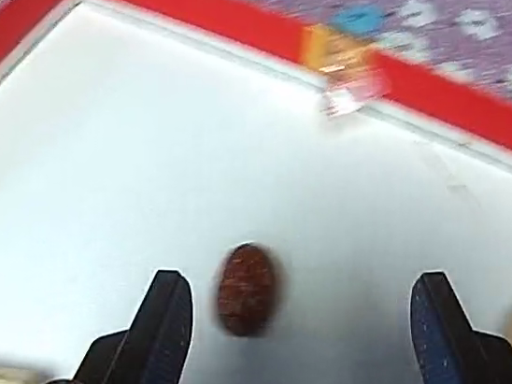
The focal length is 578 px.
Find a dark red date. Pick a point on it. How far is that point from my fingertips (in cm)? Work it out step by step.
Where the fingertips would meet: at (300, 286), depth ≈ 13.1 cm
Dark red date: at (250, 289), depth ≈ 16.4 cm
Ahead = object depth - fingertip depth = 16.4 - 13.1 = 3.3 cm
Right of the fingertips ≈ -1.5 cm
Down from the fingertips ≈ 1.0 cm
Distance = √(ahead² + right² + down²) = √(3.3² + (-1.5)² + 1.0²) = 3.8 cm
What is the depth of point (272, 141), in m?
0.214
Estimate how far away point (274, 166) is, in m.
0.207
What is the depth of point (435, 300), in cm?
10.2
